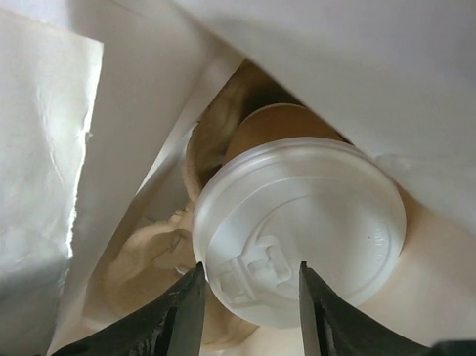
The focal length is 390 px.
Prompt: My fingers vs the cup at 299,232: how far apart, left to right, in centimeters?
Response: 1.9 centimetres right, roughly.

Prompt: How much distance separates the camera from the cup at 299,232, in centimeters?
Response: I'd say 15.1 centimetres.

